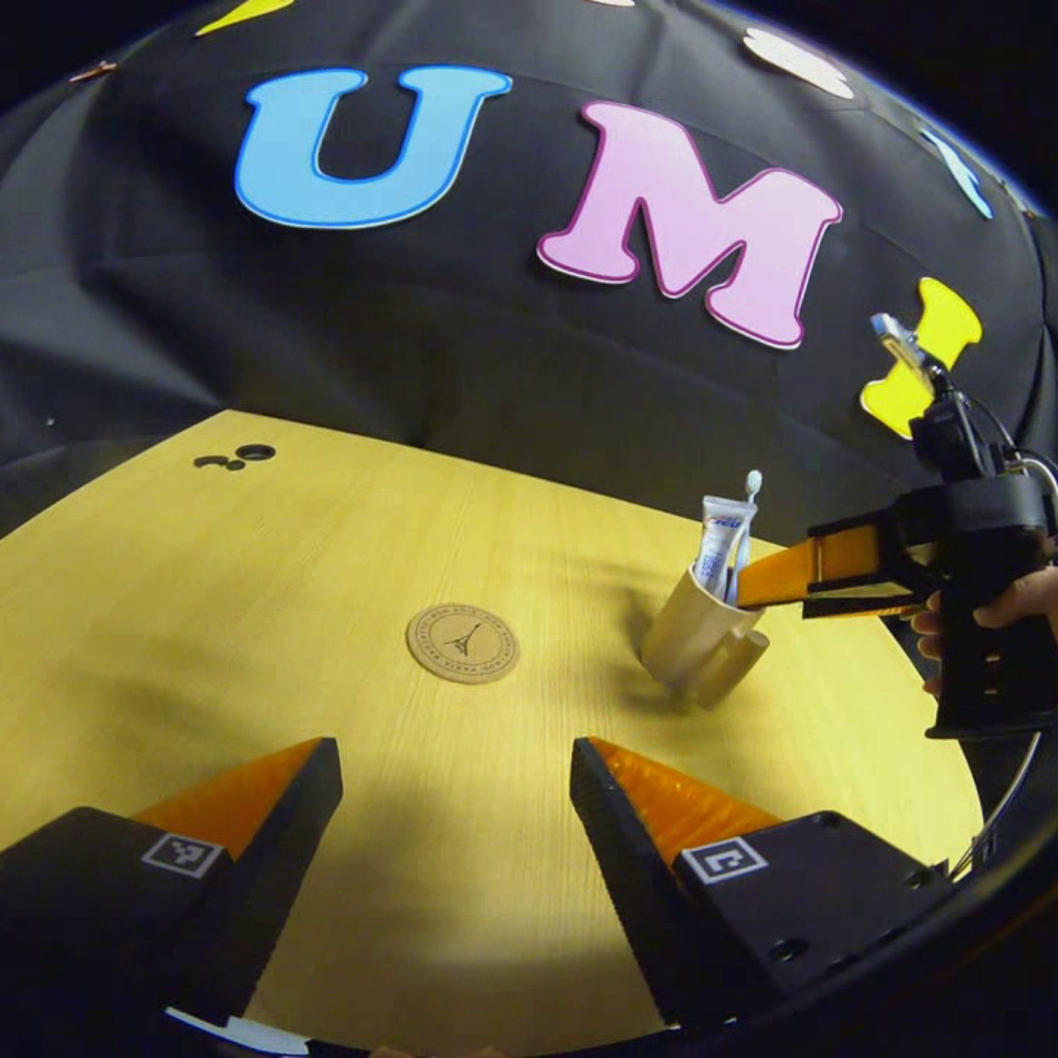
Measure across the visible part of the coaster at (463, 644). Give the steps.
True span ~ 9.0 cm
Opposite edges: (407, 643), (517, 643)
Span in pixels = 517 - 407 = 110 px
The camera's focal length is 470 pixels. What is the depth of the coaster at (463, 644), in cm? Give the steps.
Distance from the camera = focal length * true span / span in pixels = 470 * 9.0 / 110 = 38.5 cm
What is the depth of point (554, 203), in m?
0.40
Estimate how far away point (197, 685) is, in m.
0.27
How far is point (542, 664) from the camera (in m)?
0.36
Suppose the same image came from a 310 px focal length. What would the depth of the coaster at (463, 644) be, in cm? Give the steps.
Distance from the camera = focal length * true span / span in pixels = 310 * 9.0 / 110 = 25.4 cm
